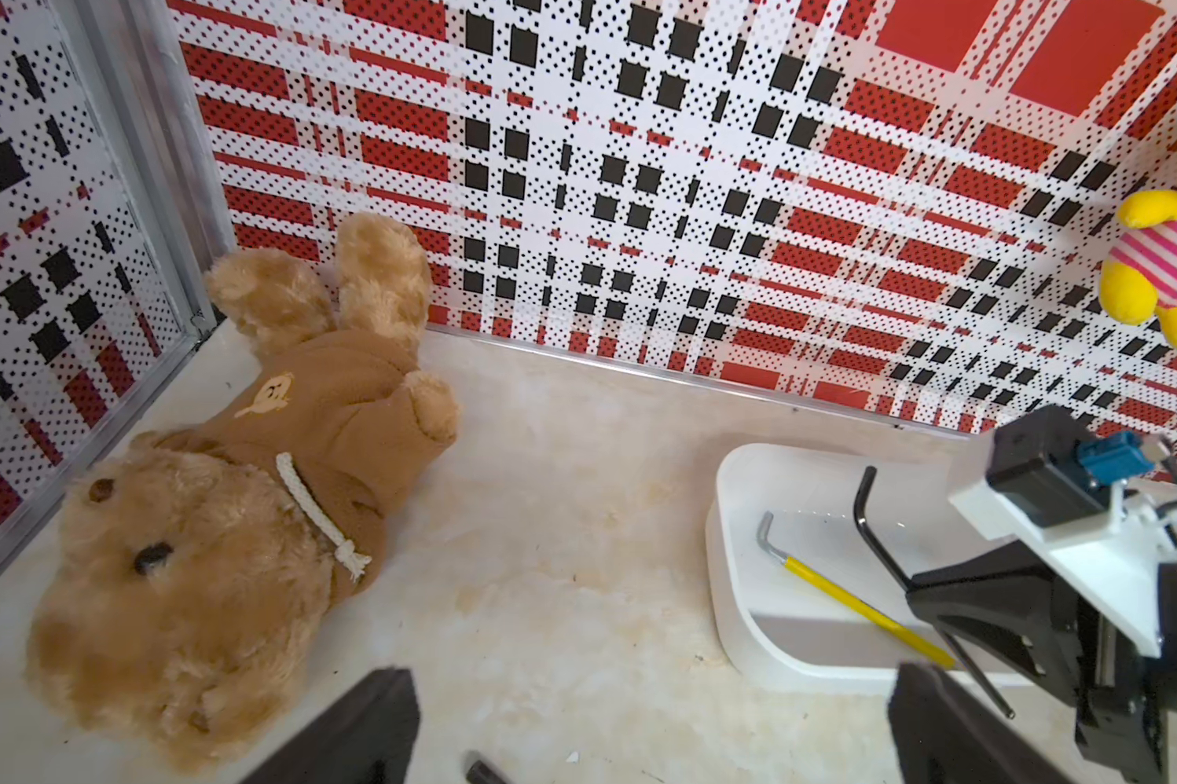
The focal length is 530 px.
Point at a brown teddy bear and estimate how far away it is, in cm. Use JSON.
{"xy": [221, 532], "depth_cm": 24.5}
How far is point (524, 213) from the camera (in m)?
0.473
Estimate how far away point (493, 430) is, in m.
0.448
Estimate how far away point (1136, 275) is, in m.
0.422
